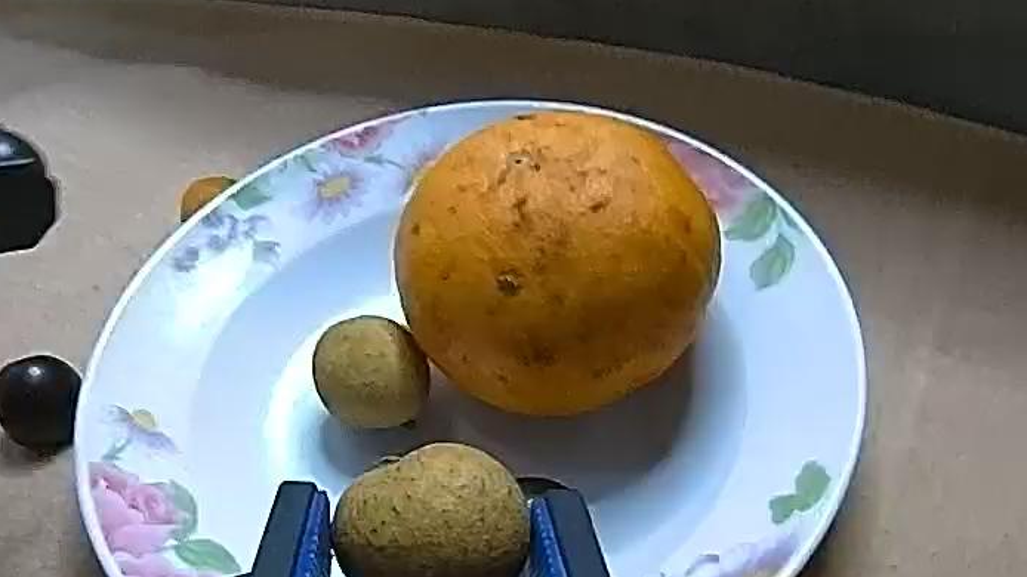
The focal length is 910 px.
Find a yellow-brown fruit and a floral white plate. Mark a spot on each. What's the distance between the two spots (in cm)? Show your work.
Yellow-brown fruit: pixel (555, 247), depth ≈ 17.6 cm
Floral white plate: pixel (711, 481), depth ≈ 18.1 cm
Difference in the image plane ≈ 5.9 cm
Depth difference = 18.1 - 17.6 = 0.5 cm
Total distance = sqrt(difference in the image plane^2 + depth difference^2) = sqrt(5.9^2 + 0.5^2) = 5.9 cm
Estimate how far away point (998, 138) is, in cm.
23.1
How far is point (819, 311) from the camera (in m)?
0.188
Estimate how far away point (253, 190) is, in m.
0.252
